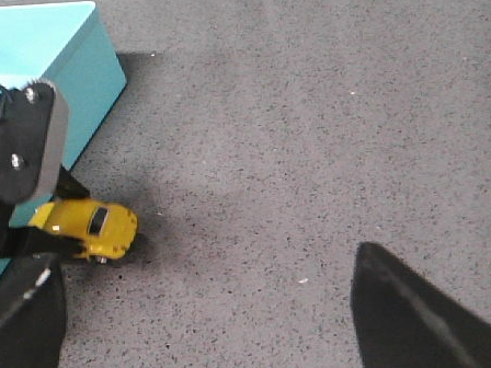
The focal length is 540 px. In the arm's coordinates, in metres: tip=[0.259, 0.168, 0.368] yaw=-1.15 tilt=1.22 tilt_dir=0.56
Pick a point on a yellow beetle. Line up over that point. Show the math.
Yellow beetle: at (106, 227)
Spot straight below the gripper: below the picture
Offset right in the picture ~ -0.161 m
Offset up in the picture ~ 0.205 m
Picture right, in the arm's axes = (cos(yaw), sin(yaw)) = (cos(-1.15), sin(-1.15)) = (0.408, -0.913)
Picture up, in the arm's axes = (-sin(yaw), cos(yaw)) = (0.913, 0.408)
Move = offset right * picture right + offset up * picture up = -0.161 * (0.408, -0.913) + 0.205 * (0.913, 0.408) = (0.121, 0.231) m
New position = tip + move = (0.259, 0.168) + (0.121, 0.231) = (0.380, 0.399) m
Distance to move = sqrt(0.121**2 + 0.231**2) = 0.261 m
Lined up already (within 0.02 m)? 0.261 >= 0.02, so no
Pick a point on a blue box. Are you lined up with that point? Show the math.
Blue box: at (60, 48)
Spot straight below the gripper: below the picture
Offset right in the picture ~ -0.196 m
Offset up in the picture ~ 0.376 m
Picture right, in the arm's axes = (cos(yaw), sin(yaw)) = (cos(-1.15), sin(-1.15)) = (0.408, -0.913)
Picture up, in the arm's axes = (-sin(yaw), cos(yaw)) = (0.913, 0.408)
Move = offset right * picture right + offset up * picture up = -0.196 * (0.408, -0.913) + 0.376 * (0.913, 0.408) = (0.263, 0.332) m
New position = tip + move = (0.259, 0.168) + (0.263, 0.332) = (0.522, 0.500) m
Distance to move = sqrt(0.263**2 + 0.332**2) = 0.424 m
Lined up (within 0.02 m)? 0.424 >= 0.02, so no
